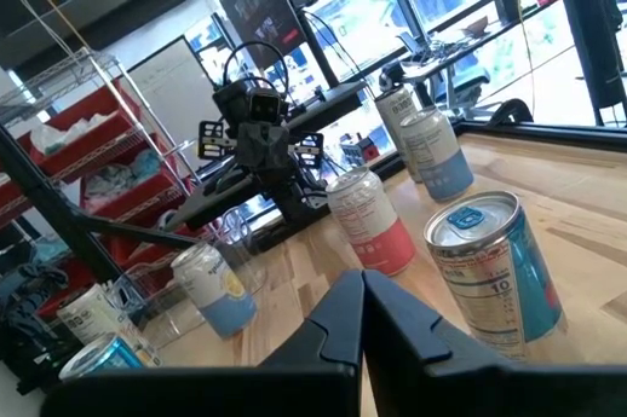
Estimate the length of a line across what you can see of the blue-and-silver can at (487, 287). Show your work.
Physical size ≈ 4.9 cm
Opposite edges: (455, 300), (545, 264)
Size in the image = sqrt((545 - 455)^2 + (300 - 264)^2) = 97 px
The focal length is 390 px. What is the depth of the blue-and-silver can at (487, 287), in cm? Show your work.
Depth = focal length * physical size / size in the image = 390 * 4.9 / 97 = 19.7 cm
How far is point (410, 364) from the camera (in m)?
0.063
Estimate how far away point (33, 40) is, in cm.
326.4
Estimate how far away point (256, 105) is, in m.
0.597
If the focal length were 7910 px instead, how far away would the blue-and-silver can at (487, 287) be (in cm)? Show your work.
Depth = focal length * physical size / size in the image = 7910 * 4.9 / 97 = 399.6 cm
